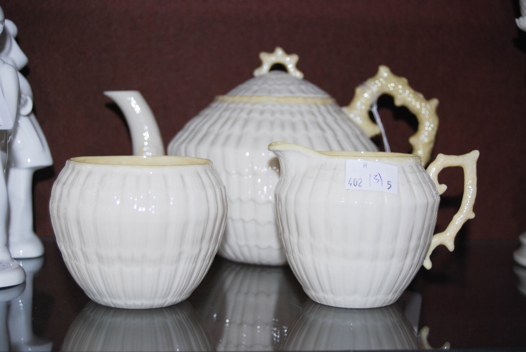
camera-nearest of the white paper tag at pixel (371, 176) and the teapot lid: the white paper tag
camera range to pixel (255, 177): 53.1 centimeters
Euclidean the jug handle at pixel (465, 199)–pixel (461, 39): 18.6 centimeters
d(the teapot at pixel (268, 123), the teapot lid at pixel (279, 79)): 3.9 centimeters
